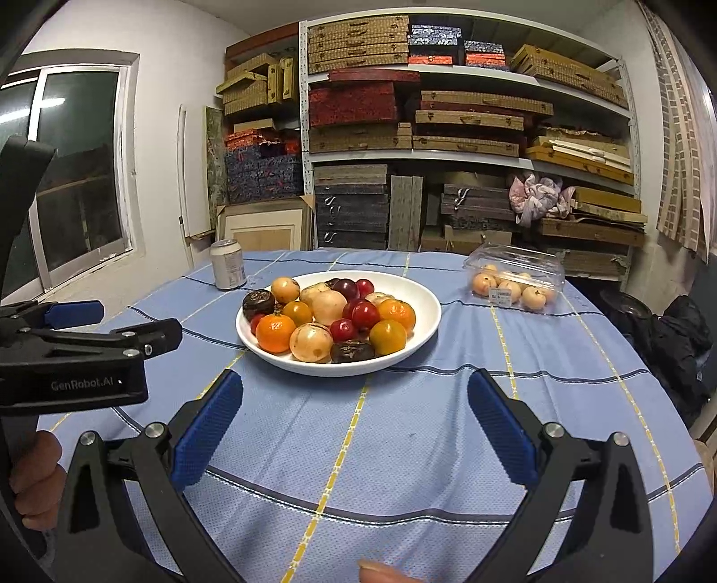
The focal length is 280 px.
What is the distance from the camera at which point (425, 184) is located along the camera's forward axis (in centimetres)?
132.4

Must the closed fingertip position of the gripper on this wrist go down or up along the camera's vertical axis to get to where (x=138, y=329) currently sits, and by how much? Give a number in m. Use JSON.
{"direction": "up", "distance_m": 0.019}

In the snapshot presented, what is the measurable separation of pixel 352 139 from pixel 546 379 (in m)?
1.323

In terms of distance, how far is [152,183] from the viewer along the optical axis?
1079 mm

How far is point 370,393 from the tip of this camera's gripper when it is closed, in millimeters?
136

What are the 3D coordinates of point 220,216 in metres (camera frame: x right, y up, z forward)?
(-0.822, 0.480, 1.502)

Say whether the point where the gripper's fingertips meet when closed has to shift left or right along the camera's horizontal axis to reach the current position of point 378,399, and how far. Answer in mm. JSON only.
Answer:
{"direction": "right", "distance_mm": 22}

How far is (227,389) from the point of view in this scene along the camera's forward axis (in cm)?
9.5

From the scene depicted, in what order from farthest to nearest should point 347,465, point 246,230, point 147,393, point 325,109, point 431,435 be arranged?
point 246,230 → point 325,109 → point 431,435 → point 347,465 → point 147,393

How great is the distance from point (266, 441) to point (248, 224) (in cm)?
146.4

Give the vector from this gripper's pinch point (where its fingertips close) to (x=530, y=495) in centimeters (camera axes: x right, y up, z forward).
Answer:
(4.1, -1.2, -8.7)

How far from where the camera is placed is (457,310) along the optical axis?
394mm

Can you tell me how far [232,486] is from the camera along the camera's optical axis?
0.508ft

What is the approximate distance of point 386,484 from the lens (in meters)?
0.162

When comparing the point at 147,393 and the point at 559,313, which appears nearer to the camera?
the point at 147,393

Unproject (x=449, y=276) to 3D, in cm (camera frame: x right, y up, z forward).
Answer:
(18.8, 3.6, 52.1)

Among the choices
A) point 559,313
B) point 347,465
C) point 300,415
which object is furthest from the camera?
point 559,313

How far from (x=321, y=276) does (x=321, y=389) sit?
0.238 meters

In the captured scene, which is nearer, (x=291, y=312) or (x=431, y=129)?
(x=291, y=312)

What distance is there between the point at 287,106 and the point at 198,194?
0.769 meters

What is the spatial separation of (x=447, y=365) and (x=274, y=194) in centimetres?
152.0

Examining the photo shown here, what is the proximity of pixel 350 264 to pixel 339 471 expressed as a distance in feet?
1.552

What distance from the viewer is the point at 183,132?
114.5 cm

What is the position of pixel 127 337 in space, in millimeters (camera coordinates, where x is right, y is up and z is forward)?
(-100, -19, 90)

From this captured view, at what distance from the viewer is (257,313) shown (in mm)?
331

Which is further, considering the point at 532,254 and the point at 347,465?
the point at 532,254

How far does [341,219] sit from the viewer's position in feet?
4.711
